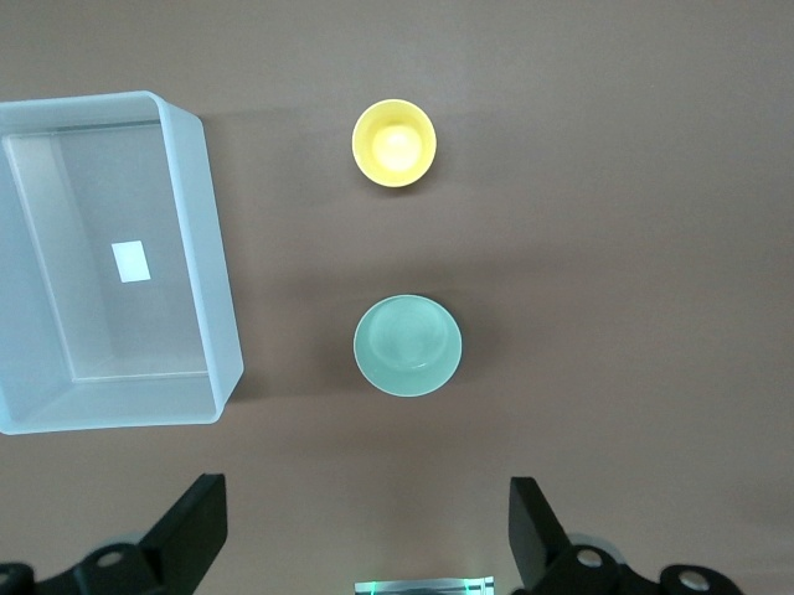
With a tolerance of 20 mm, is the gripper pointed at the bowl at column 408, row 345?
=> No.
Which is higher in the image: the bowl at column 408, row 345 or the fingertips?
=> The bowl at column 408, row 345.
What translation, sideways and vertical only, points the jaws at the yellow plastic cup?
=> Right by 2 mm, up by 201 mm.
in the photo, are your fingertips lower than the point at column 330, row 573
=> No.
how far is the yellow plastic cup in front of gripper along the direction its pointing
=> 366 mm.
